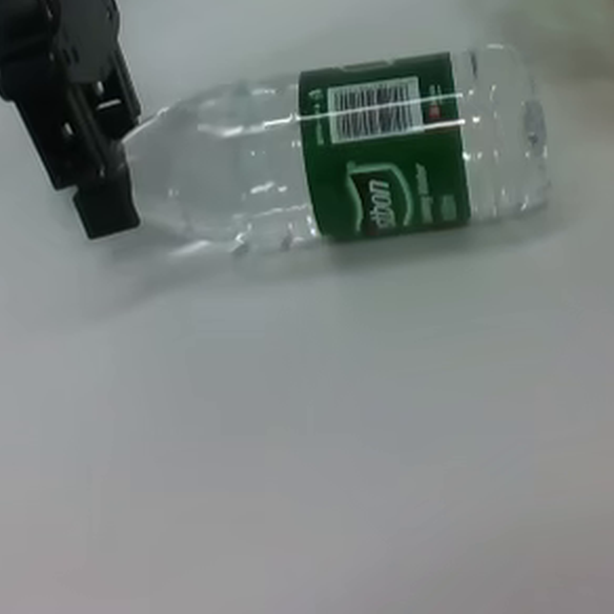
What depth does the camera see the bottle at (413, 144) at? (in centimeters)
I'd say 43.2 cm.
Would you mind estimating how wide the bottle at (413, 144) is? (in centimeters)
Around 5.9 cm, I'd say.
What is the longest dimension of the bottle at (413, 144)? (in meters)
close to 0.146 m
